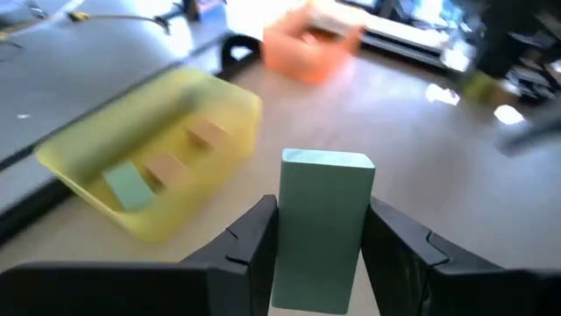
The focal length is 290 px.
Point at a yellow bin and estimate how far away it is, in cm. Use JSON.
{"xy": [135, 130], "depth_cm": 32.5}
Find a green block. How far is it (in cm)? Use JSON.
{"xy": [133, 192], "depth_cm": 27.6}
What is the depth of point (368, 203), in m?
0.09
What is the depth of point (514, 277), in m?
0.04
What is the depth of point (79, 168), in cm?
27.9
